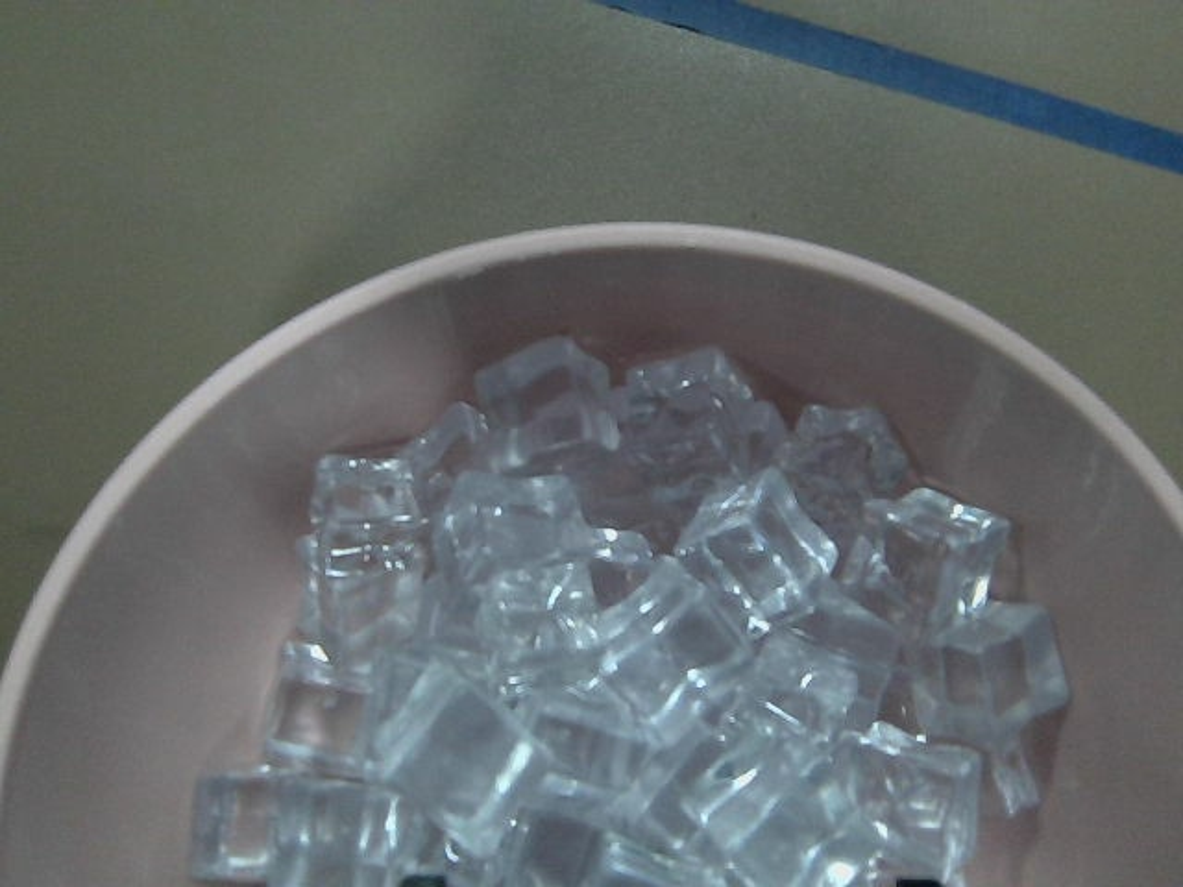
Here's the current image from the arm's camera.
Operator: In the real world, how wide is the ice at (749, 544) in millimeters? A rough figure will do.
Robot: 24 millimeters, roughly.
